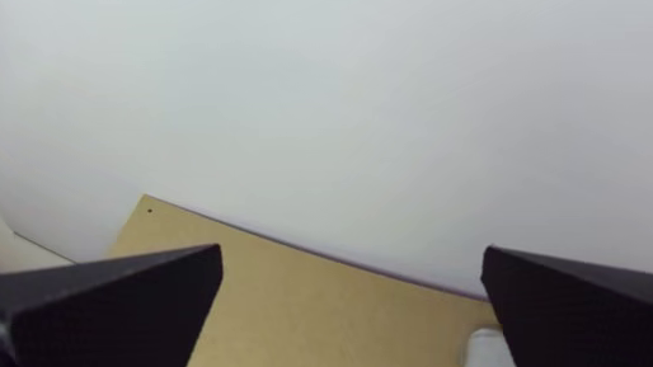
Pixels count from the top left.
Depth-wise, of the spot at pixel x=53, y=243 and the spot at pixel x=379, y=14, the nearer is the spot at pixel x=379, y=14.
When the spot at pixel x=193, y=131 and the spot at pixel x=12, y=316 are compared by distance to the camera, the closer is the spot at pixel x=12, y=316.
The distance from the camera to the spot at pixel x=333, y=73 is 47.0 cm.
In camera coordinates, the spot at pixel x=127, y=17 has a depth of 44.7 cm.
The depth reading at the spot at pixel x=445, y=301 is 69.0 cm.
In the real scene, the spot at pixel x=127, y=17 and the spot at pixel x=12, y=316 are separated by 49.5 cm, point to point.
